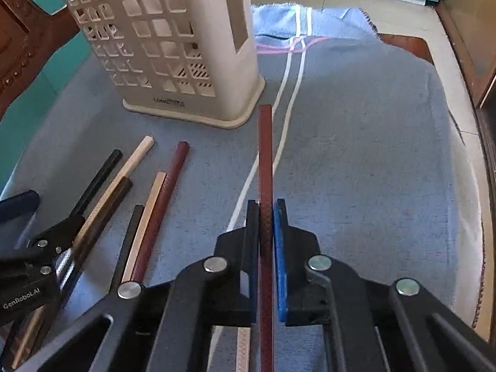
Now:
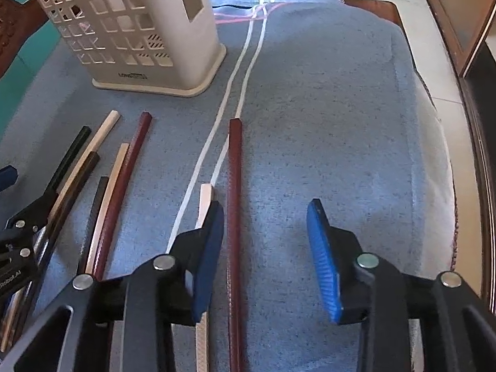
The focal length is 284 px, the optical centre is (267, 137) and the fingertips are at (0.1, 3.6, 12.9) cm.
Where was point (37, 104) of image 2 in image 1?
[62, 121]
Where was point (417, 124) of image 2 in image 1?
[451, 165]
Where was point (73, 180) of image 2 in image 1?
[103, 205]
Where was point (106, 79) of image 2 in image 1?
[138, 102]
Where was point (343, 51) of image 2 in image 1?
[382, 91]
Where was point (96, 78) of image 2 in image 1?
[128, 100]
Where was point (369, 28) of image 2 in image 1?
[406, 68]
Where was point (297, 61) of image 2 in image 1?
[339, 98]
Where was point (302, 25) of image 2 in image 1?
[342, 62]
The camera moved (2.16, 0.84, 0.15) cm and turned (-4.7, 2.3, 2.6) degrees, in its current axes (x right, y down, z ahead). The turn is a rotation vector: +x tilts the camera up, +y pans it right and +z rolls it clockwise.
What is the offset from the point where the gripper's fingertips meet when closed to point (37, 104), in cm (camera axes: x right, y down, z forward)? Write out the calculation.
Same point in image 1: (62, 121)
Lens distortion: too large to triangulate
Depth by eye: about 21.9 cm
Right of the camera: about -23.7 cm
Down from the camera: about -3.4 cm
From the fingertips = (right, down, depth) - fingertips = (-23.7, -3.4, 21.9) - (0.1, 3.6, 12.9) = (-23.8, -7.0, 9.0) cm
Would closing now pinch that exact spot? no
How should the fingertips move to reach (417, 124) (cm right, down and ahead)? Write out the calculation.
Same point in image 1: (451, 165)
Lens distortion: too large to triangulate
Depth by eye: about 16.9 cm
Right of the camera: about 9.9 cm
Down from the camera: about -0.8 cm
From the fingertips = (right, down, depth) - fingertips = (9.9, -0.8, 16.9) - (0.1, 3.6, 12.9) = (9.8, -4.4, 4.0) cm
Would closing now pinch that exact spot? no
